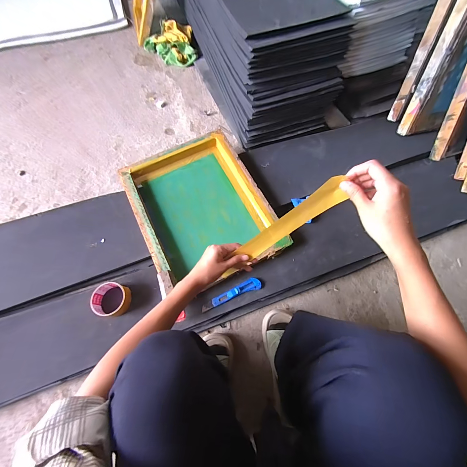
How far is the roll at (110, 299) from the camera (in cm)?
60.1
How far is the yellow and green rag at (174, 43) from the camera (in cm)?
108.5
